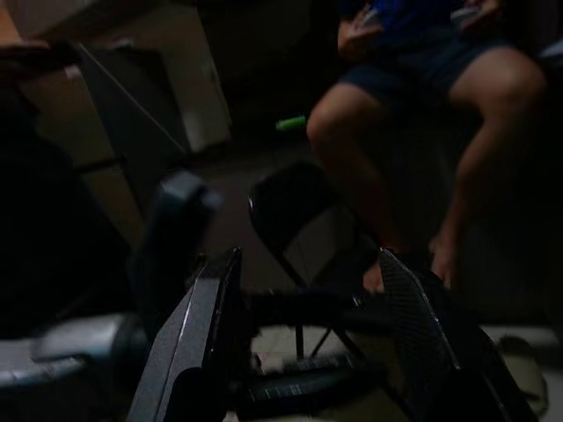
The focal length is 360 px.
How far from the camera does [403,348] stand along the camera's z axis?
0.088 m

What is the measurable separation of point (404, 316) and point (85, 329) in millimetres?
187

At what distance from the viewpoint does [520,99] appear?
0.687 m

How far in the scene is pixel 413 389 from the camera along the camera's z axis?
0.079 meters

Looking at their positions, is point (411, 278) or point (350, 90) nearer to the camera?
point (411, 278)

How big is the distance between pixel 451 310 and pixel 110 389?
7.34 inches

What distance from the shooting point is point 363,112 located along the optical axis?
2.972 ft

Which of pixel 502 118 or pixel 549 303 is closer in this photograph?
pixel 502 118

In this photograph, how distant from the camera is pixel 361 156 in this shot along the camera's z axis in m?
0.917

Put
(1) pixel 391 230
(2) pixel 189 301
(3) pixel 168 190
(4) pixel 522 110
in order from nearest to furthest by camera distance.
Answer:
1. (2) pixel 189 301
2. (3) pixel 168 190
3. (4) pixel 522 110
4. (1) pixel 391 230

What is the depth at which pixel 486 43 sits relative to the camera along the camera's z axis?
83.6cm

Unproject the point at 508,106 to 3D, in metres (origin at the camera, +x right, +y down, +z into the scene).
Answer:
(0.449, -0.190, 0.703)

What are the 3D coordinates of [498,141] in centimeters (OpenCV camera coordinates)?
(45.1, -12.8, 73.6)

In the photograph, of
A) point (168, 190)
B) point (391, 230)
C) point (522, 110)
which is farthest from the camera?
point (391, 230)

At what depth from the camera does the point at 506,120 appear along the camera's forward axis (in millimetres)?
712

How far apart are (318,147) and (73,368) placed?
0.776 m

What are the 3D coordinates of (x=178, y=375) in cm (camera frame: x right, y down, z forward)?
(-1.9, 3.2, 6.6)

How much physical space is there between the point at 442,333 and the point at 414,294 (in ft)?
0.045

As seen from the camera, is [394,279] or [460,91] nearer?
[394,279]

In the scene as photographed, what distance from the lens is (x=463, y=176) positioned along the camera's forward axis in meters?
0.821

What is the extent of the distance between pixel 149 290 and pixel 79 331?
0.074 meters

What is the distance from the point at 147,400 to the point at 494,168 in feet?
2.820

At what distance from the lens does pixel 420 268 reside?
92 mm
